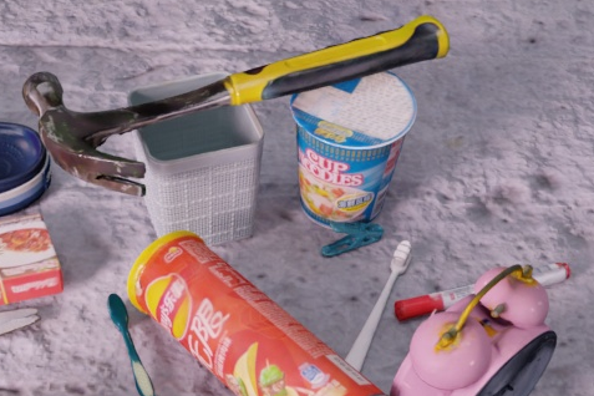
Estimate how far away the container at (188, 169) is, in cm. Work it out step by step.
Edge pixels: (210, 73), (210, 245)
True span: about 13.5 cm
Span in pixels = 245 - 73 = 172 px
Focal length: about 1140 px
Depth = focal length * true span / span in pixels = 1140 * 13.5 / 172 = 89.5 cm
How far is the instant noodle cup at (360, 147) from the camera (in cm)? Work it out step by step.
Edge pixels: (359, 78), (358, 222)
True span: about 11.6 cm
Span in pixels = sqrt((359 - 358)^2 + (222 - 78)^2) = 144 px
Depth = focal length * true span / span in pixels = 1140 * 11.6 / 144 = 91.8 cm
